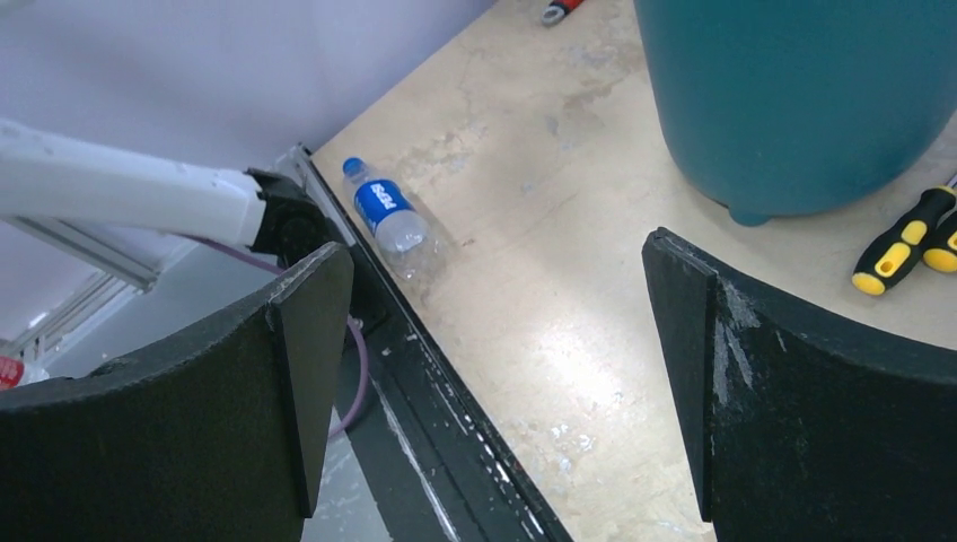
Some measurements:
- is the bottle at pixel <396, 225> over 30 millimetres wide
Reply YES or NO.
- YES
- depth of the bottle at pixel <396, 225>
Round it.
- around 51 centimetres
